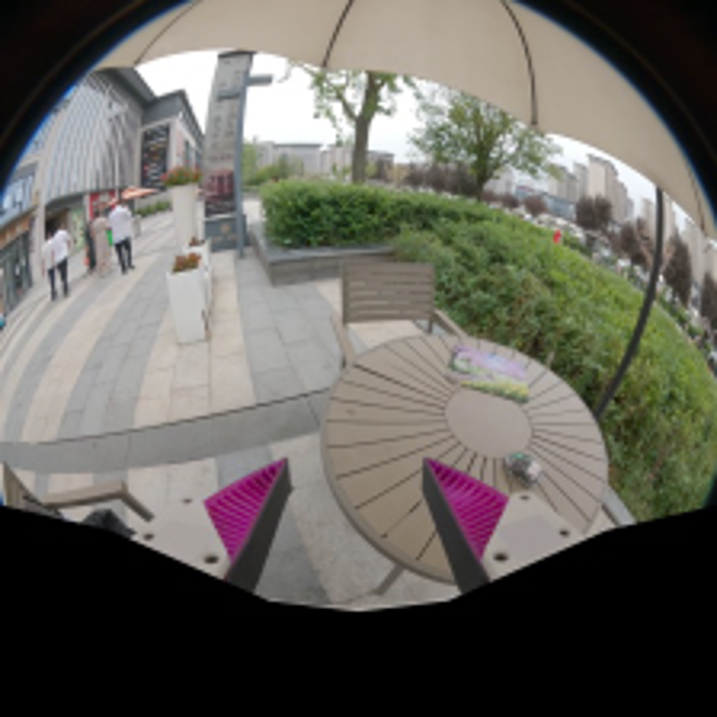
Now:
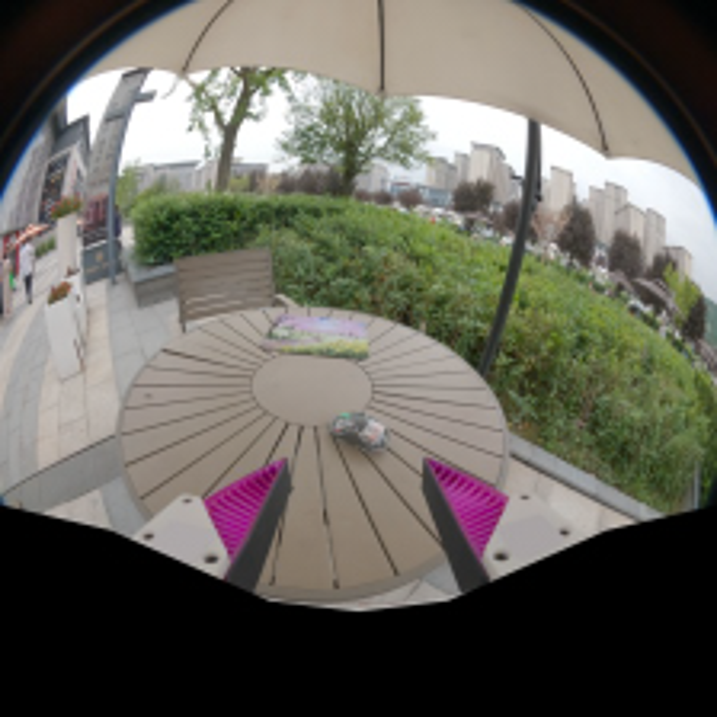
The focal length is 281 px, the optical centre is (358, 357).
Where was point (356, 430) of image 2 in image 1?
[523, 468]
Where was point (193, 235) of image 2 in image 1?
[333, 224]
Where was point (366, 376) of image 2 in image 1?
[527, 420]
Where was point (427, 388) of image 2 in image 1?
[566, 437]
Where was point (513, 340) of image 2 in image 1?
[622, 387]
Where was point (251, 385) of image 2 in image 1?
[444, 415]
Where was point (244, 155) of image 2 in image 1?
[378, 148]
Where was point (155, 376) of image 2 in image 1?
[353, 391]
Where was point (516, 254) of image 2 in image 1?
[642, 320]
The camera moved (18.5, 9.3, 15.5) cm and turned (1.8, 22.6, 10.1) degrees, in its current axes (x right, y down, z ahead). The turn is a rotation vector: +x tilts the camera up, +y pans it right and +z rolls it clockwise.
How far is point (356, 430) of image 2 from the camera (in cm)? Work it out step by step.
Match in image 1: (523, 468)
Lens distortion: too large to triangulate
Depth by eye ≈ 44.6 cm
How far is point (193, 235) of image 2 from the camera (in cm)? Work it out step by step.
Match in image 1: (333, 224)
Lens distortion: too large to triangulate
Depth by eye ≈ 289.9 cm
